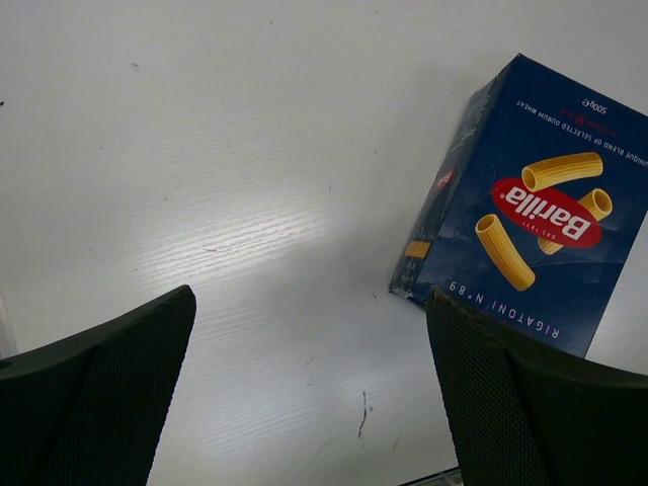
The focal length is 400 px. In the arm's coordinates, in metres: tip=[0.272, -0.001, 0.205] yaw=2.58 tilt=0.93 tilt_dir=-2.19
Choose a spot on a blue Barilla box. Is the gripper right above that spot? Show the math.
Blue Barilla box: at (530, 220)
Where the gripper would land: (302, 275)
Gap right in the image: about 0.163 m
Gap up in the image: about 0.042 m
Image right, in the arm's axes = (cos(yaw), sin(yaw)) = (cos(2.58), sin(2.58)) = (-0.846, 0.533)
Image up, in the arm's axes = (-sin(yaw), cos(yaw)) = (-0.533, -0.846)
Move = gap right * image right + gap up * image up = 0.163 * (-0.846, 0.533) + 0.042 * (-0.533, -0.846) = (-0.160, 0.051) m
Goal = tip + move = (0.272, -0.001) + (-0.160, 0.051) = (0.112, 0.050) m
Distance to move = sqrt((-0.160)^2 + 0.051^2) = 0.168 m
Lined up (within 0.02 m)? 0.168 >= 0.02, so no
